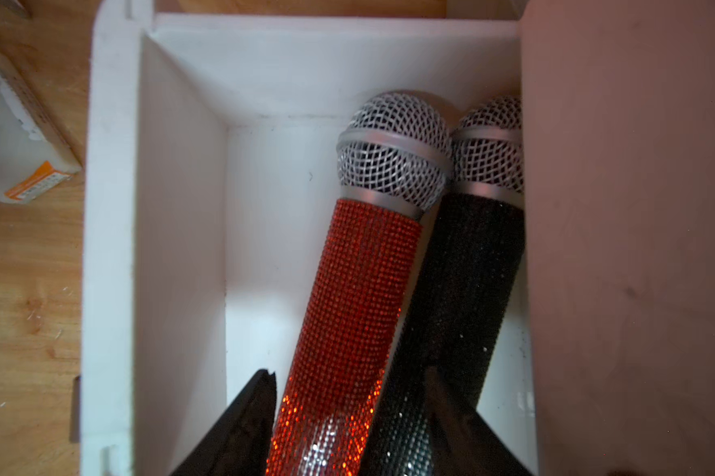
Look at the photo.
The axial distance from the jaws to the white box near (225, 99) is 3 in.
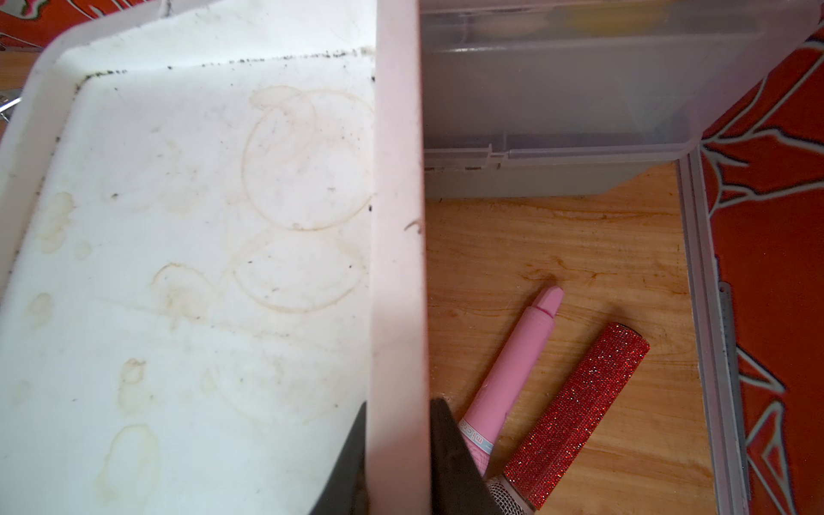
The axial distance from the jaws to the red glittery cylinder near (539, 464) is 4 in.
